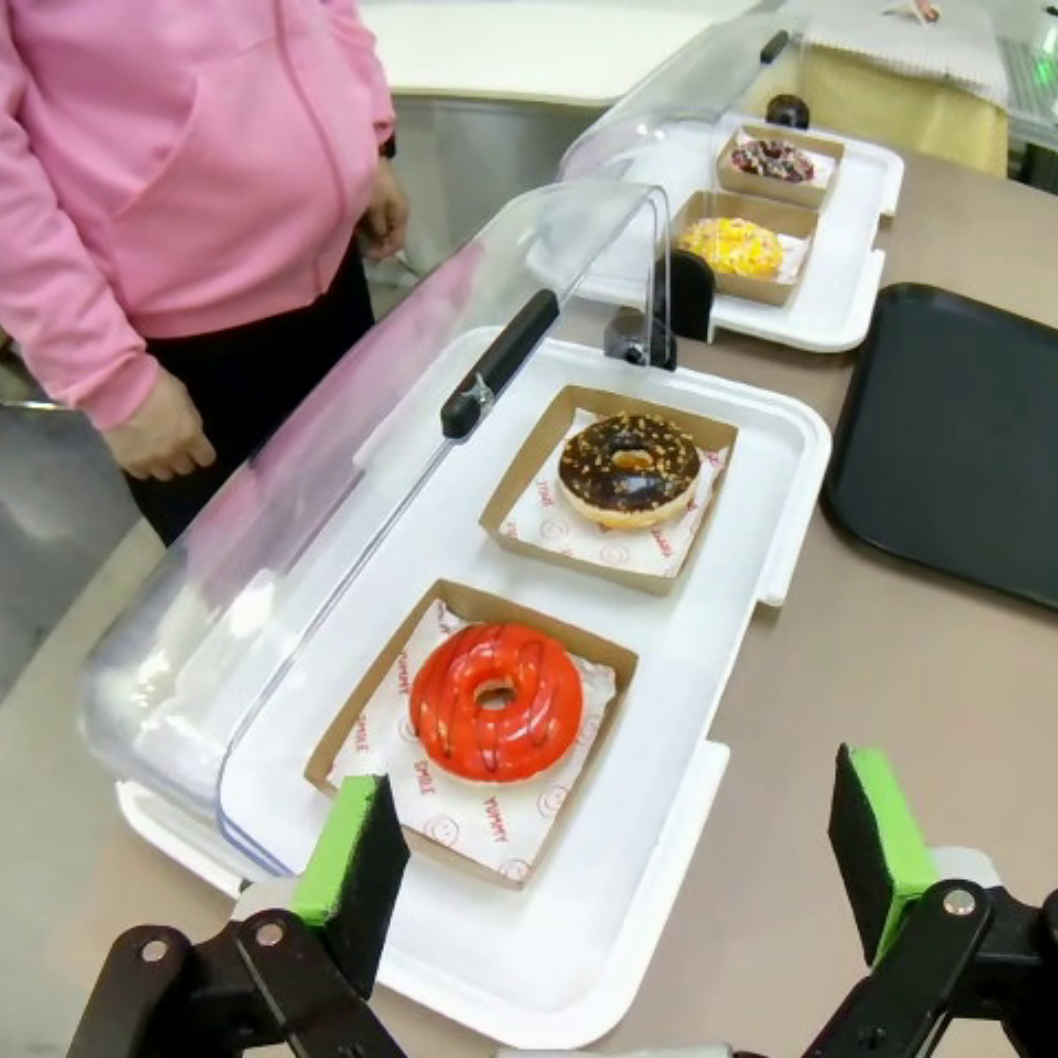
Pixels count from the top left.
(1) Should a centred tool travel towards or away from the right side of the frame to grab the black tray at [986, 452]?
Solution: towards
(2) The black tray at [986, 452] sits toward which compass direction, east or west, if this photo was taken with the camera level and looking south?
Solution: west
